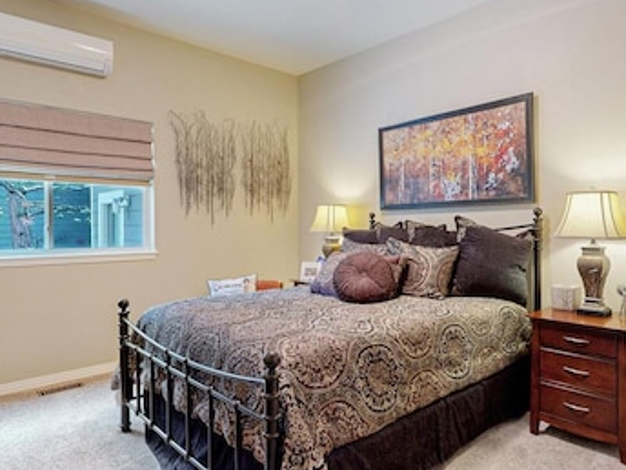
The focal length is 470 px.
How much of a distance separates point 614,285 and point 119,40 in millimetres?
4045

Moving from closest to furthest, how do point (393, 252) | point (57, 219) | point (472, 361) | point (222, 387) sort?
point (222, 387), point (472, 361), point (393, 252), point (57, 219)

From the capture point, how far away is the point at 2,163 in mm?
3521

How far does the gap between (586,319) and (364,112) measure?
2.72 m

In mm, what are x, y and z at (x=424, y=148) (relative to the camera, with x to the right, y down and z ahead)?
(934, -702, 3745)

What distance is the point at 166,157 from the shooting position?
4226 millimetres

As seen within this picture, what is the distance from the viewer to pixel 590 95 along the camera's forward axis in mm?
2749

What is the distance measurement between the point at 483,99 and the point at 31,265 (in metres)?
3.49

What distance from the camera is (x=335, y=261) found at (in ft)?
10.0

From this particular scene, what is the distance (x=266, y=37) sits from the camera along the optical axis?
13.6 feet

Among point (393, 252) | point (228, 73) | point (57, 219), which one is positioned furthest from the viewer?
point (228, 73)

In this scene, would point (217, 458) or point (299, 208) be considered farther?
point (299, 208)

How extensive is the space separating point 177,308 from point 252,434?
96 centimetres

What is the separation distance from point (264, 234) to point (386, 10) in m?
2.39

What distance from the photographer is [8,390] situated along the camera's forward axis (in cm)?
350

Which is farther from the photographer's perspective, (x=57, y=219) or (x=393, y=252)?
(x=57, y=219)

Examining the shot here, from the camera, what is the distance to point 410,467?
206 centimetres

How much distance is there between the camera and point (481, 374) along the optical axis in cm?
245

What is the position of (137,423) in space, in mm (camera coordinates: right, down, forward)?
(-1010, 1116, 2895)

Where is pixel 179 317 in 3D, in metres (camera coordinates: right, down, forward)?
(-0.64, 0.41, 2.39)

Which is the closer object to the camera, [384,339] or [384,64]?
[384,339]

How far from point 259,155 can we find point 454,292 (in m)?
2.62

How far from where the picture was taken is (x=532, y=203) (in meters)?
3.06
